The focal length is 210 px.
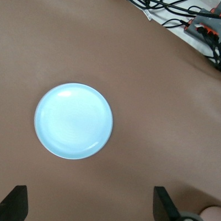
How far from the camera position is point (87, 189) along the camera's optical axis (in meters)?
0.55

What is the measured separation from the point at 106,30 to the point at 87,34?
4.9cm

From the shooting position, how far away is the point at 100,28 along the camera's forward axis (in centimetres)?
53.1

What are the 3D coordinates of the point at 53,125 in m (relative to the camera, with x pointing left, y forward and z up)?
(0.141, 0.519, -0.038)

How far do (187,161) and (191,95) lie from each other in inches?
7.01

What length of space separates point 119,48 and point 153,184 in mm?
366

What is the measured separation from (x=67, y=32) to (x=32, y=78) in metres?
0.14

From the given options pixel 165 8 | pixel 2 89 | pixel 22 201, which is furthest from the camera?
pixel 165 8

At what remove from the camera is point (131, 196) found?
0.56m

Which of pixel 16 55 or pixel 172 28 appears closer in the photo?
pixel 16 55

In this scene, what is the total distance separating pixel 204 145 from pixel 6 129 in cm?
51.9

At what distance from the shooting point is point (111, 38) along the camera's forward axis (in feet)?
1.76

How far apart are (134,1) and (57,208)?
21.88 inches

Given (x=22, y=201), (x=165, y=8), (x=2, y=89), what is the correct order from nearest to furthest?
1. (x=22, y=201)
2. (x=2, y=89)
3. (x=165, y=8)

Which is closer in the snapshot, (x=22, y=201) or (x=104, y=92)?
(x=22, y=201)

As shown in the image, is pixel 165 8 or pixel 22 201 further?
pixel 165 8

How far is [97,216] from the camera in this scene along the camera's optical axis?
0.55m

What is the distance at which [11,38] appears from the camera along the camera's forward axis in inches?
19.72

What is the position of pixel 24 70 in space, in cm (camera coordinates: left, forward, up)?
(20.8, 50.8, 9.5)

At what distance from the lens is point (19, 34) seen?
0.50 metres

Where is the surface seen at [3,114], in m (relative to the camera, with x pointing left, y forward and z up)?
(0.258, 0.506, -0.011)

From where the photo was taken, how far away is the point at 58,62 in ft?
1.71

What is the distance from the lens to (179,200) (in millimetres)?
585
